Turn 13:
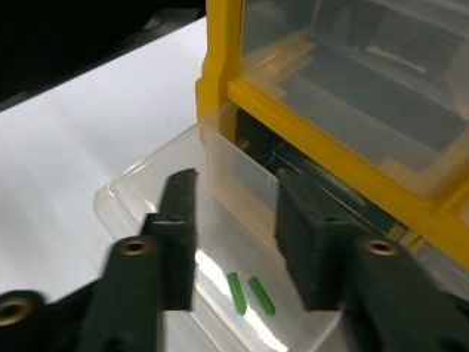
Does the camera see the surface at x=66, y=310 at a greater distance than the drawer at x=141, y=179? no
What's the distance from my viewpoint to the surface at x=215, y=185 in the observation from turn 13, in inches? 9.1 inches
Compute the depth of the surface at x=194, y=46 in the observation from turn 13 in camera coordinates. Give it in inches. 16.5 inches
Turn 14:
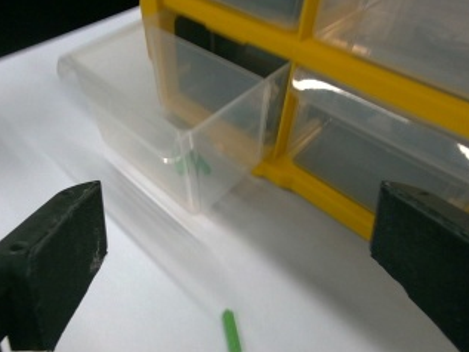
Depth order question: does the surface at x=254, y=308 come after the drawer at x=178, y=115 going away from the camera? no
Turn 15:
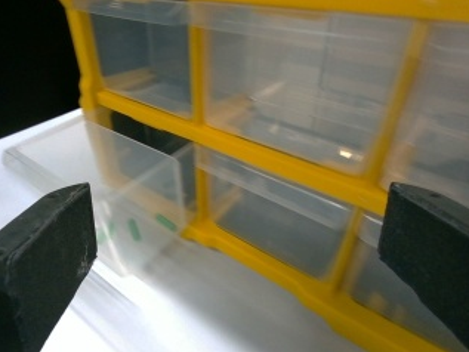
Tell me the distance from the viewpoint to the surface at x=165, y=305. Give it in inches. 9.7 inches
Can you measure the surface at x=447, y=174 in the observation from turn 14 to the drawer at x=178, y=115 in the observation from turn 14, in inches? 8.1 inches
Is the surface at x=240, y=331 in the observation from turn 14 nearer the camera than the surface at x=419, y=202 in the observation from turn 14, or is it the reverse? the surface at x=419, y=202 in the observation from turn 14
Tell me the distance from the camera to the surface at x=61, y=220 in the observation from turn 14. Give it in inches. 2.7 inches
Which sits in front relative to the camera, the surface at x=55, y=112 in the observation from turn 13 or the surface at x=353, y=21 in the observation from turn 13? the surface at x=353, y=21 in the observation from turn 13
